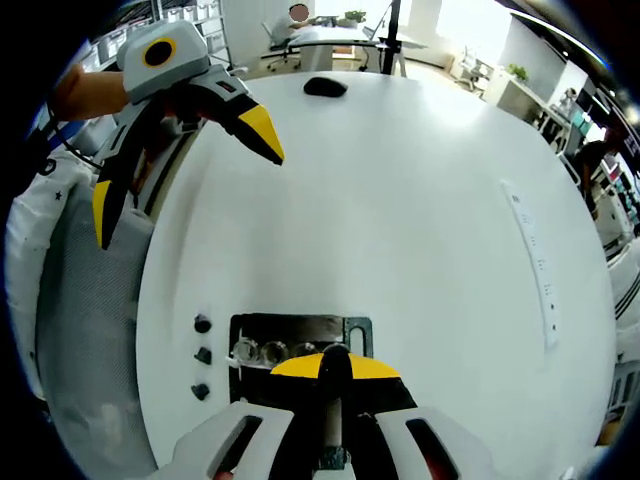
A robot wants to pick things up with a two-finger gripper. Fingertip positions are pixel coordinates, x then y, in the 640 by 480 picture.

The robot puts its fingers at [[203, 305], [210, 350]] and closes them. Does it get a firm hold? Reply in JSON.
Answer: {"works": false, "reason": "blocked"}

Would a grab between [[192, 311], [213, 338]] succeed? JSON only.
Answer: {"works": true}

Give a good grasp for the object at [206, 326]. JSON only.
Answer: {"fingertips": [[194, 332], [214, 316]]}

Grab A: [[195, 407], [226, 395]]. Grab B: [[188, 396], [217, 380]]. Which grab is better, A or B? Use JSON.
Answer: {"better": "B", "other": "slips"}

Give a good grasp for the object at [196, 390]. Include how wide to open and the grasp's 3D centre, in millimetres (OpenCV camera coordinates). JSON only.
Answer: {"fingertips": [[194, 397], [212, 381]], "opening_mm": 37, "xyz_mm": [-133, 140, 161]}

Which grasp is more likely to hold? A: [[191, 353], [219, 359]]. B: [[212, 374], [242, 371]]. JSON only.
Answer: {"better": "A", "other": "misses"}

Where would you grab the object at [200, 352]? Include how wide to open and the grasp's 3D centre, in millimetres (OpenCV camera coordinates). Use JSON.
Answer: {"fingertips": [[188, 350], [224, 362]], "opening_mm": 48, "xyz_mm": [-130, 103, 176]}

